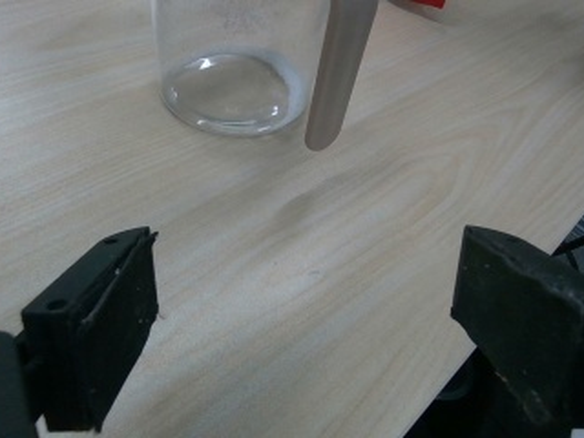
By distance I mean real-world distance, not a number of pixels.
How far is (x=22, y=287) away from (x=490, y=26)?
36.3 centimetres

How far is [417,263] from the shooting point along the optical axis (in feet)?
0.53

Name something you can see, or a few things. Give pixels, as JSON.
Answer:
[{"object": "glass jug", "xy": [239, 64]}]

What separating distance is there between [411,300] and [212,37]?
0.422 feet

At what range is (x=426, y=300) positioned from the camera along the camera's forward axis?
0.496 ft

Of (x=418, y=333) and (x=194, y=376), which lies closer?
(x=194, y=376)

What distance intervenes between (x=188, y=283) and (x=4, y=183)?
84 millimetres

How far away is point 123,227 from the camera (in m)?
0.14

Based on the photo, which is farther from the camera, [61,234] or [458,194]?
[458,194]

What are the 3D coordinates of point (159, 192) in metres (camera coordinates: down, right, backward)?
(-0.011, -0.054, -0.158)

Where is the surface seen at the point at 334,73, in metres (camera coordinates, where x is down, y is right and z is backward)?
(-0.050, 0.015, -0.137)

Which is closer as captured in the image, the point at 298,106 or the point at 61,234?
the point at 61,234

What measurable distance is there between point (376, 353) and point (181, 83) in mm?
138

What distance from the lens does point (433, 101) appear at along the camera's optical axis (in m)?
0.24

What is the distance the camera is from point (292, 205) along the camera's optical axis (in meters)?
0.17

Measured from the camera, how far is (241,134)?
0.19m

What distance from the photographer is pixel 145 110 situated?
7.29 inches

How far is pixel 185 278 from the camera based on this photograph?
13.8 cm
